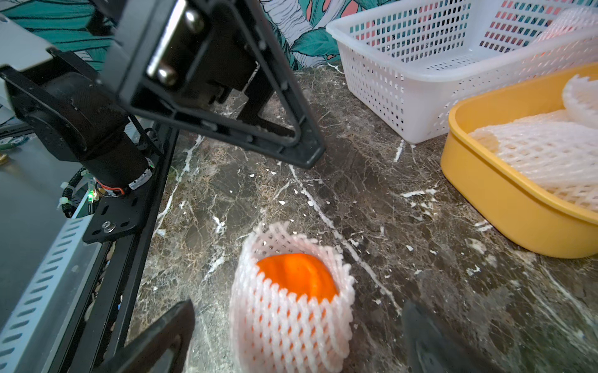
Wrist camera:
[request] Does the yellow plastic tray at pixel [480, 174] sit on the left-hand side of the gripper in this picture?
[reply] No.
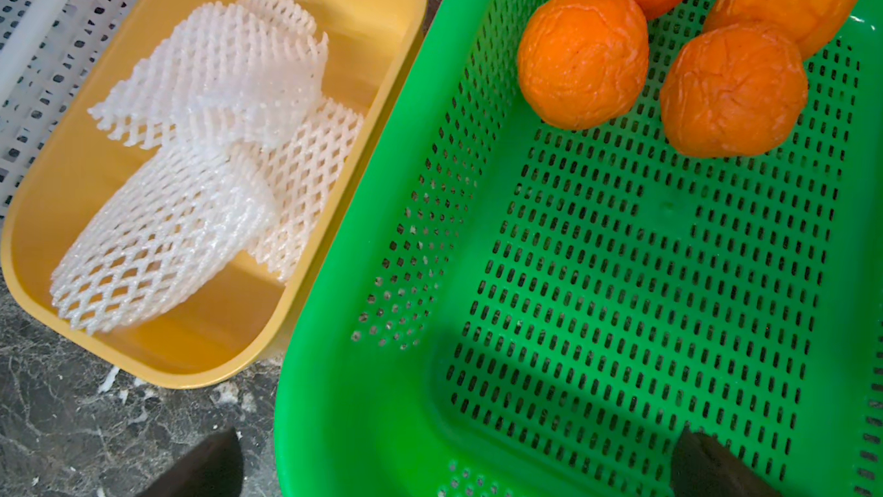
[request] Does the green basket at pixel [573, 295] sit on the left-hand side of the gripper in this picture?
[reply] No.
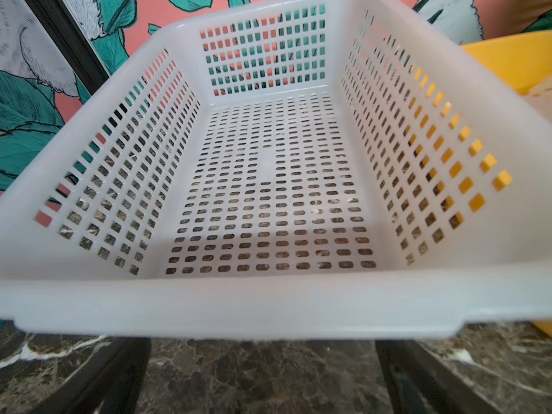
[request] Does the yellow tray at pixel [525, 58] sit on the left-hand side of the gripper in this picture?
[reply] No.
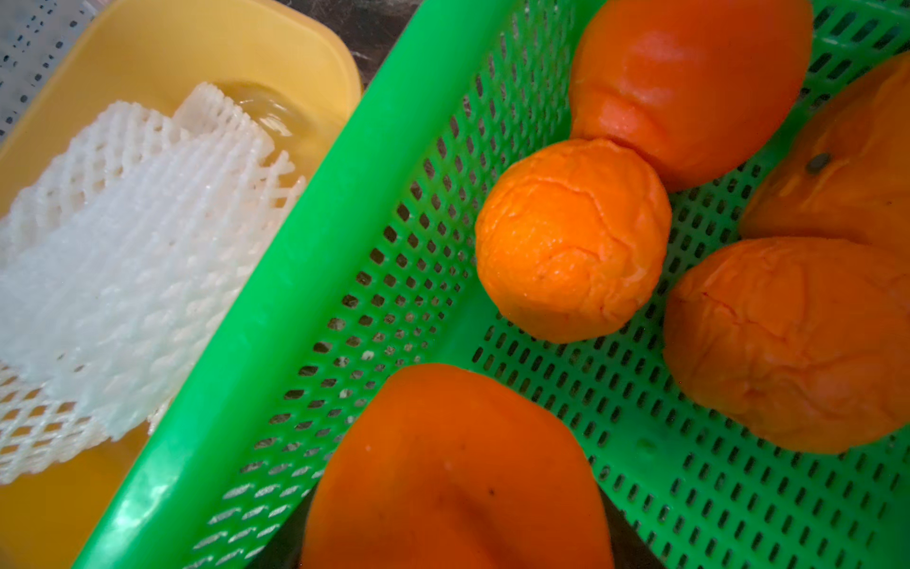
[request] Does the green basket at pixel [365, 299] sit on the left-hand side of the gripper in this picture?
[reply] Yes.
